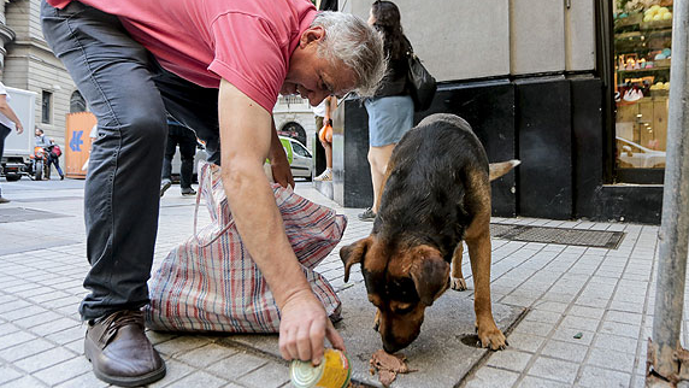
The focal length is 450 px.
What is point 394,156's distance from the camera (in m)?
2.52

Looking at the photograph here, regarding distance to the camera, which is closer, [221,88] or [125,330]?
[221,88]

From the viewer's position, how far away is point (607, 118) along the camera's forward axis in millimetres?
5471

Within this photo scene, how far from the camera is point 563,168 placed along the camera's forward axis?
17.0ft

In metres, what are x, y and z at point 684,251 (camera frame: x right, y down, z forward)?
(0.89, 0.15, 1.12)

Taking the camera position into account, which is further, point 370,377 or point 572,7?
point 572,7

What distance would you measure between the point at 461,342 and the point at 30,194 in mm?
11106

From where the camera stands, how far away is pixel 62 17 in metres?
2.08

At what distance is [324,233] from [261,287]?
397 millimetres

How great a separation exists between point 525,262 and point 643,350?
1.62 meters

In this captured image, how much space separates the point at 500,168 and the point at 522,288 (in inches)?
34.7

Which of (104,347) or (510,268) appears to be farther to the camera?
(510,268)

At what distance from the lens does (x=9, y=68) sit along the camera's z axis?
106 ft

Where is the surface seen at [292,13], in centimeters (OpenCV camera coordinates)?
(-21, -74, 184)

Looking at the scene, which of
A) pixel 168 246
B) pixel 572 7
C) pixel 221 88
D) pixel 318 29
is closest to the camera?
pixel 221 88

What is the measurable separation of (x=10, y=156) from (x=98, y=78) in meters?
17.7

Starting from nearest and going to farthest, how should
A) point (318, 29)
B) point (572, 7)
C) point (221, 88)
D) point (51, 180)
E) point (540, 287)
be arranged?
point (221, 88) → point (318, 29) → point (540, 287) → point (572, 7) → point (51, 180)

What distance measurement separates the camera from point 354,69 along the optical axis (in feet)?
6.16

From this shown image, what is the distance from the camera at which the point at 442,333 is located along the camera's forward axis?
214 cm

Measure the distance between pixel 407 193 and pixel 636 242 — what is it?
311cm

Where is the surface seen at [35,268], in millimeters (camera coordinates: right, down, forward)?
(-2285, 544, 3547)

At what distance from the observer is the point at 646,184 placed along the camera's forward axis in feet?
16.9

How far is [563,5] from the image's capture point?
515 centimetres
